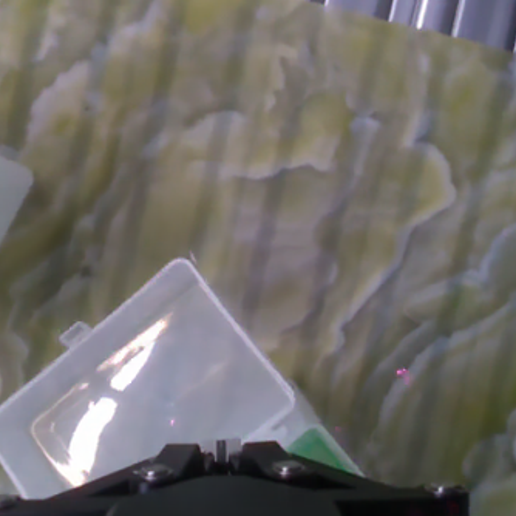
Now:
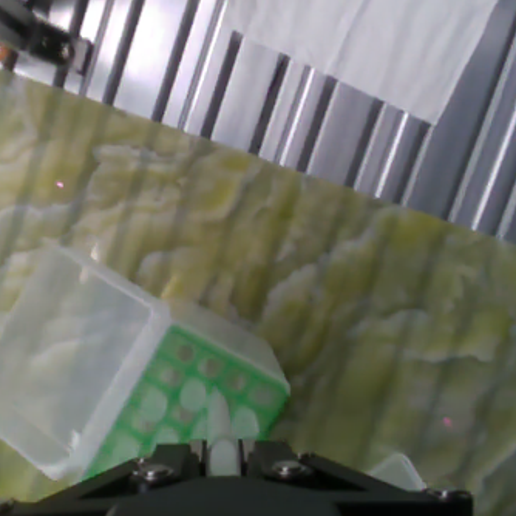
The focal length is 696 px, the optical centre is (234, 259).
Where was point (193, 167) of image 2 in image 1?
out of view
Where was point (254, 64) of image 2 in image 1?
out of view
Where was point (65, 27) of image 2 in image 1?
out of view
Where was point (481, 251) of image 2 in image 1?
[302, 22]
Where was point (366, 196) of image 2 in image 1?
out of view
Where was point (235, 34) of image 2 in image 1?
out of view
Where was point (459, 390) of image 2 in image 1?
[296, 211]
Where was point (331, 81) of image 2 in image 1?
out of view
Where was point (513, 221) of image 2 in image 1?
out of view
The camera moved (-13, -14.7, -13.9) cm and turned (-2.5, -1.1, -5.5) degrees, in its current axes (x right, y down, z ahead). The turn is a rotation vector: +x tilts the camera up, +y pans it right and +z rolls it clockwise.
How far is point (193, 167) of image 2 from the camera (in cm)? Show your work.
Match in image 1: out of view, so can't triangulate
Depth ≈ 54.6 cm
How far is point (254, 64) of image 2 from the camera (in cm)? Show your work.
Match in image 1: out of view, so can't triangulate
Depth ≈ 54.2 cm
